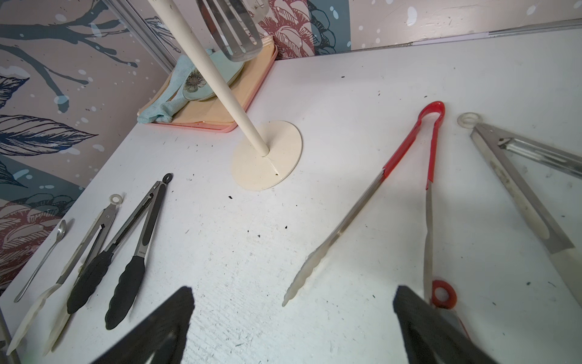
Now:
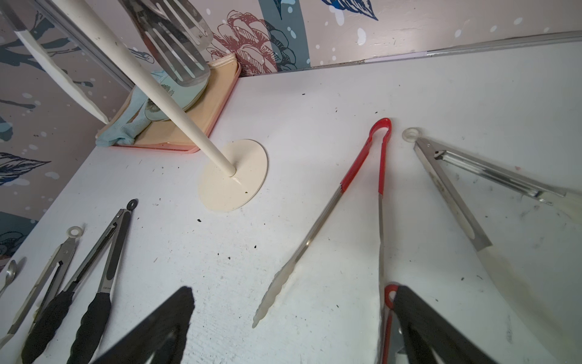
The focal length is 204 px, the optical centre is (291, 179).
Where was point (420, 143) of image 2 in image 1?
[480, 129]
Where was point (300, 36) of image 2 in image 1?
[343, 16]
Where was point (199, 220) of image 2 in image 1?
[230, 197]
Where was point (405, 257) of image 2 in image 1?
[455, 252]
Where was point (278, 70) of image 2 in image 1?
[316, 54]
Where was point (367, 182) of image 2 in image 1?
[412, 169]
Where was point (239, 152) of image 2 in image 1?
[272, 133]
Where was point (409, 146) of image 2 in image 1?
[464, 133]
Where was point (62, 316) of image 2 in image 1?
[102, 274]
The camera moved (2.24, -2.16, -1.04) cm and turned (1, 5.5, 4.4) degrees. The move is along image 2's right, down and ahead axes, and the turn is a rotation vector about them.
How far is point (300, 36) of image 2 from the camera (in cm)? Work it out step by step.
In image 1: (343, 16)
Lens distortion: small, but non-square pixels can throw off triangulation
Estimated depth ≈ 44.3 cm
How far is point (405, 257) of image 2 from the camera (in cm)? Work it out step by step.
In image 1: (455, 252)
Lens distortion: small, but non-square pixels can throw off triangulation
Estimated depth ≈ 23.3 cm
